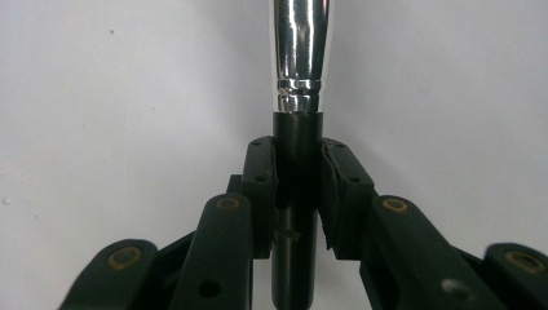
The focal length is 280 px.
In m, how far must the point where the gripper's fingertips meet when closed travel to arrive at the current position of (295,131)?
0.037

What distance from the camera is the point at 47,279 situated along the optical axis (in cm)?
14.3

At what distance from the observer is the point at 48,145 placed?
5.53 inches

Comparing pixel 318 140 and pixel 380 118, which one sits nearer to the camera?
pixel 318 140

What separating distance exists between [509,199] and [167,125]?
16.7 cm

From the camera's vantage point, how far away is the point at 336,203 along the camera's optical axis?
7.4cm

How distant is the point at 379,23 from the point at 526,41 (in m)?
0.067

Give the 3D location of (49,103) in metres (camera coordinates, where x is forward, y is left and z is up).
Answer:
(0.140, 0.112, 0.025)

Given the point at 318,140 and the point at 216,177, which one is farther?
the point at 216,177

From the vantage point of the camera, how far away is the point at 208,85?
13.6 cm

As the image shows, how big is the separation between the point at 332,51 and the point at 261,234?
0.322ft

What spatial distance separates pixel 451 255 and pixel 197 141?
113 millimetres

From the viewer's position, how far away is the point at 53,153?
0.140m

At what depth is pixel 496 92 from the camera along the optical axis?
0.426ft

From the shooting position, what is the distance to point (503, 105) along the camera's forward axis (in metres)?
0.130

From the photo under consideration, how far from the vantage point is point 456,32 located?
0.427ft

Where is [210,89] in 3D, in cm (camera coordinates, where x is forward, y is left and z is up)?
(13.6, 3.1, 3.2)

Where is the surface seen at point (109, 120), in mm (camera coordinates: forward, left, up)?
(139, 82, 17)

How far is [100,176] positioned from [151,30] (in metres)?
0.077

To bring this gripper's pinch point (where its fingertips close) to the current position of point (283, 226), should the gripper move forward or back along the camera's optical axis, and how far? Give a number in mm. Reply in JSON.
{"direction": "back", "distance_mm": 23}

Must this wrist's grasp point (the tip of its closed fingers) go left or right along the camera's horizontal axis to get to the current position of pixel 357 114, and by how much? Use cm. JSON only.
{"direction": "right", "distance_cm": 3.1}

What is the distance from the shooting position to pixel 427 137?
132mm

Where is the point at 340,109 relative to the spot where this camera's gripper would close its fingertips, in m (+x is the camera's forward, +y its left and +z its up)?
(0.021, -0.023, 0.028)

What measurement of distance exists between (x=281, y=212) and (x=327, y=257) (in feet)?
0.198

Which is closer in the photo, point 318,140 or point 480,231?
point 318,140
